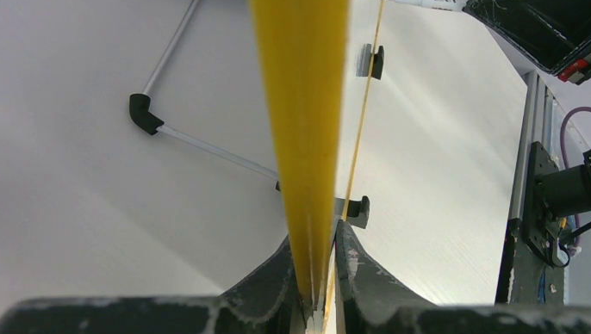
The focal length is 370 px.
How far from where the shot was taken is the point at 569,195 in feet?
1.466

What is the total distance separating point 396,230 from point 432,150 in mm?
118

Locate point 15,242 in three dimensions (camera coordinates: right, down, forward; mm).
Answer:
(-126, 34, 176)

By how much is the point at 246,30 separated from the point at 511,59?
1.922ft

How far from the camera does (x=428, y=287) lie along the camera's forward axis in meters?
0.313

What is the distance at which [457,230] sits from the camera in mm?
364

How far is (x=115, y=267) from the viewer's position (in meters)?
0.193

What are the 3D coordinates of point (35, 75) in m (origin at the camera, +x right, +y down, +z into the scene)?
(-0.134, -0.047, 0.205)

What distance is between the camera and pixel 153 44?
249 millimetres

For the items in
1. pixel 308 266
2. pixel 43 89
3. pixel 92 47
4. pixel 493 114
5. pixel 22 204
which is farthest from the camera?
pixel 493 114

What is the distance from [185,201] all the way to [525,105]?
60.2cm

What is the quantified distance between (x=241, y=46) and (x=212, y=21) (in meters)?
0.026

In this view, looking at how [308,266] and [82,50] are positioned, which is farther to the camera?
[82,50]

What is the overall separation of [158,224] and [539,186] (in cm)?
48.9

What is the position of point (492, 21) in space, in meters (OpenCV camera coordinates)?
(0.144, -0.106, 0.264)

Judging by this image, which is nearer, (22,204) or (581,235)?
(22,204)

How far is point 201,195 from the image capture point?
0.756 ft

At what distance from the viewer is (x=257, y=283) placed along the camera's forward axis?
0.085 metres

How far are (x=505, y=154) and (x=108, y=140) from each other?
47.4 cm

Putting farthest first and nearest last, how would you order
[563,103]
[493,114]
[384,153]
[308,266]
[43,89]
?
[563,103]
[493,114]
[384,153]
[43,89]
[308,266]

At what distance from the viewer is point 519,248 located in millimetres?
419

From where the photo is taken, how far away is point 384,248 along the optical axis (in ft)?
0.983

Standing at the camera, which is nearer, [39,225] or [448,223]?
[39,225]
